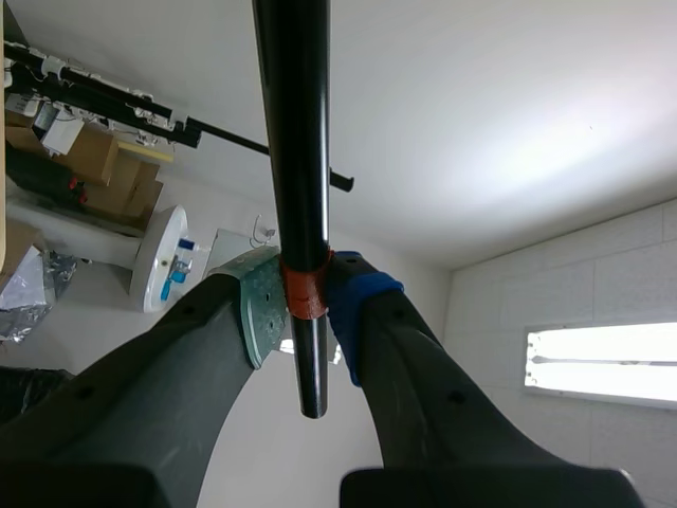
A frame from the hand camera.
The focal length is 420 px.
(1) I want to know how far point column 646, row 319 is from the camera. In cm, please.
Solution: 142.4
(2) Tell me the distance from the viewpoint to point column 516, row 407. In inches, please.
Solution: 73.5
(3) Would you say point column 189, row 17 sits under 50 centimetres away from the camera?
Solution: no
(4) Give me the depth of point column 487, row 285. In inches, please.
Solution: 94.0
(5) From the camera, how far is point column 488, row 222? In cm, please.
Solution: 199.3
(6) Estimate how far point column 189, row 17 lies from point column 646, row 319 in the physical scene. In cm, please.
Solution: 177.2
